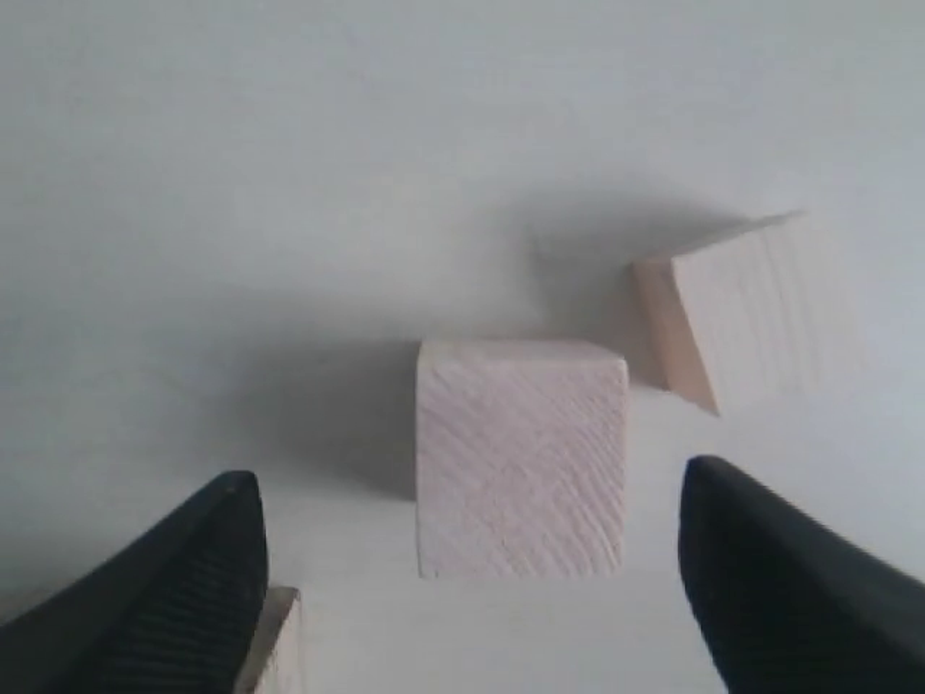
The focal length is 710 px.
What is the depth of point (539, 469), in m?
0.162
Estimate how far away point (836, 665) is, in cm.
6.8
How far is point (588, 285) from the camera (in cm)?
21.1
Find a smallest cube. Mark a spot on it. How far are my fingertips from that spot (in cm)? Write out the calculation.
Where the fingertips would meet: at (469, 519), depth ≈ 12.0 cm
Smallest cube: at (522, 418), depth ≈ 16.2 cm
Ahead = object depth - fingertip depth = 16.2 - 12.0 = 4.2 cm
Right of the fingertips ≈ 1.3 cm
Down from the fingertips ≈ -1.1 cm
Distance = √(ahead² + right² + down²) = √(4.2² + 1.3² + (-1.1)²) = 4.5 cm
